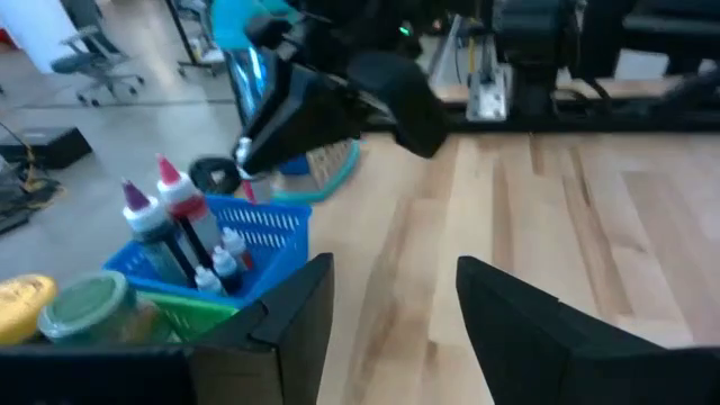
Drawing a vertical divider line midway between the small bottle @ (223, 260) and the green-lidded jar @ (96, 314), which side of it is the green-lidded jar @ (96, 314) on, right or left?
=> left
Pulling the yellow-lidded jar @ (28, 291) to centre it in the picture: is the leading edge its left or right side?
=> right
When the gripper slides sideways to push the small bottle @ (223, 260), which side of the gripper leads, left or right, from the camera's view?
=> left
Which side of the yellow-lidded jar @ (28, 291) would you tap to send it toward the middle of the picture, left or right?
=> left
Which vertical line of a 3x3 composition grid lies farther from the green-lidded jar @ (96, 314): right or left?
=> right
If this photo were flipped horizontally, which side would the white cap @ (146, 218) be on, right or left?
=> right
